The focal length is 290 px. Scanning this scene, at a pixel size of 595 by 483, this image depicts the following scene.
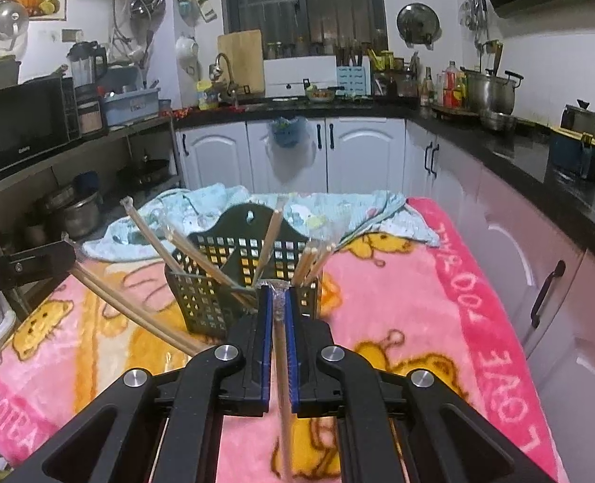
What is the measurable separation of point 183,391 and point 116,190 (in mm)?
1605

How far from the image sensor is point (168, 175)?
153.2 centimetres

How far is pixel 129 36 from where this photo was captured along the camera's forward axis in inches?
50.28

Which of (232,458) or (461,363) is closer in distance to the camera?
(232,458)

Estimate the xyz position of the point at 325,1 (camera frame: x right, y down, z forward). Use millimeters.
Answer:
(231, -1671, 1518)

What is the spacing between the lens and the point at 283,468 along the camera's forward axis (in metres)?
0.209

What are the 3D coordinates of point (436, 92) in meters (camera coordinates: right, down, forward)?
(0.897, -0.914, 1.504)

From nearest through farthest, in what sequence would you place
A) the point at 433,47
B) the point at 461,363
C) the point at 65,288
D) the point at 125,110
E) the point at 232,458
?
1. the point at 232,458
2. the point at 461,363
3. the point at 65,288
4. the point at 125,110
5. the point at 433,47

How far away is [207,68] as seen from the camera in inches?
68.70

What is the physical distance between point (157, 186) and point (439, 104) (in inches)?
65.67

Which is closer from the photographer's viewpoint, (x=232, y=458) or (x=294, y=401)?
(x=294, y=401)

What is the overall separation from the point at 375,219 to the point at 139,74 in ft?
5.081

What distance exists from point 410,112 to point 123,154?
5.333 feet

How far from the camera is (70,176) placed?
3.646ft

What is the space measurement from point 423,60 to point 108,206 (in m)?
2.047

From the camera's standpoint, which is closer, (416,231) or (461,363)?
(461,363)

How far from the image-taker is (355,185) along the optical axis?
150.0cm

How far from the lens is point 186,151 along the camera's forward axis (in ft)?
4.990

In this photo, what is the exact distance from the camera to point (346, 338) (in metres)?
0.353

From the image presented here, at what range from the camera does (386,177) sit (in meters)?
1.445

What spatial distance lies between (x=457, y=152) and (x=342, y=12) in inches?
61.46

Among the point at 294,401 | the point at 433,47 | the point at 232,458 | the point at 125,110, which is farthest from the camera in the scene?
the point at 433,47

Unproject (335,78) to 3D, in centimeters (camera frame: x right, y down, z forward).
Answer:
(26.3, -106.2, 168.6)
